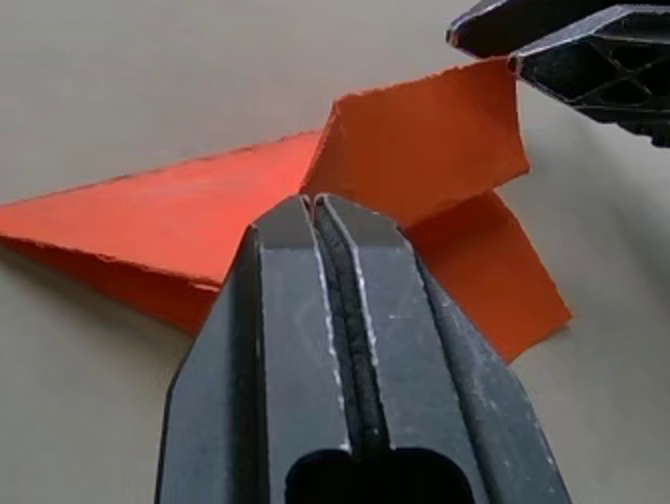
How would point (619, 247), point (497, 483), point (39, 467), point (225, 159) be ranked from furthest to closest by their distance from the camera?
point (619, 247)
point (225, 159)
point (39, 467)
point (497, 483)

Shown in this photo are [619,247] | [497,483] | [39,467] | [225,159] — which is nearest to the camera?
[497,483]

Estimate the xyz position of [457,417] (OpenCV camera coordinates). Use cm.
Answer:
(0.9, 1.3, 6.5)

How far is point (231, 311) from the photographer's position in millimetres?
72

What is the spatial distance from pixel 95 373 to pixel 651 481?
146 millimetres

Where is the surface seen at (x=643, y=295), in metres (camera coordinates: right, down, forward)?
(0.094, 0.012, 0.254)

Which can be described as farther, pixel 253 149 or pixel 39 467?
pixel 253 149

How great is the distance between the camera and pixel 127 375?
149 millimetres

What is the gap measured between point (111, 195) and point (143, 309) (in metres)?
0.027

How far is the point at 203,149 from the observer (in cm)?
18.9

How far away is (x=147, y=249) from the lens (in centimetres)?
15.4

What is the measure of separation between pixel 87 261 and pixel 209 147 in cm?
5.1

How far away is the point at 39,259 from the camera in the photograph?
5.88 inches

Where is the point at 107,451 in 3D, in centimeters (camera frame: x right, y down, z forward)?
(-4.1, 3.5, 14.0)

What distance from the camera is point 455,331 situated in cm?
7.3

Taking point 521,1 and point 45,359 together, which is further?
point 521,1

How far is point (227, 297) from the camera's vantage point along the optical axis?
73 mm

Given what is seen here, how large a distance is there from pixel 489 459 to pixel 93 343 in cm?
10.2

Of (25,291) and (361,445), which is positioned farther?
(25,291)

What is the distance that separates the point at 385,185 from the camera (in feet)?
0.574

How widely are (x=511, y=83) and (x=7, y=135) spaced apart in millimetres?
131

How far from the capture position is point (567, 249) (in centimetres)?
24.6

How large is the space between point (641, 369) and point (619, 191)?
0.231 feet
